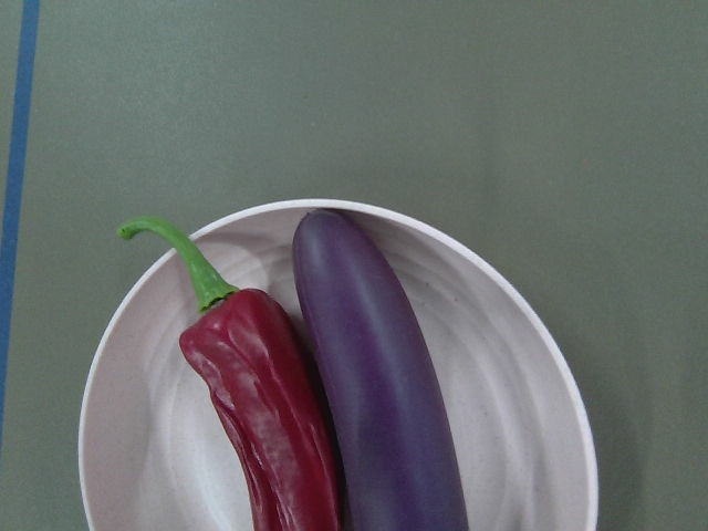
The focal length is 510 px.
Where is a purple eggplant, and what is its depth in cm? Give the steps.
Pixel: (372, 356)
Edge pixels: (324, 386), (430, 360)
Size in pixels = √((430 - 324)² + (386 - 360)²) = 109 px
Physical size ≈ 3.8 cm
Distance from the camera = focal length × physical size / size in pixels = 510 × 3.8 / 109 = 17.8 cm
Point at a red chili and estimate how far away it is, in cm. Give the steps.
Pixel: (241, 347)
Edge pixels: (208, 386), (299, 344)
Size in pixels = √((299 - 208)² + (386 - 344)²) = 100 px
Physical size ≈ 3.5 cm
Distance from the camera = focal length × physical size / size in pixels = 510 × 3.5 / 100 = 17.9 cm
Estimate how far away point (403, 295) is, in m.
0.18
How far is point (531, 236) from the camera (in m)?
0.20
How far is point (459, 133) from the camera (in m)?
0.21
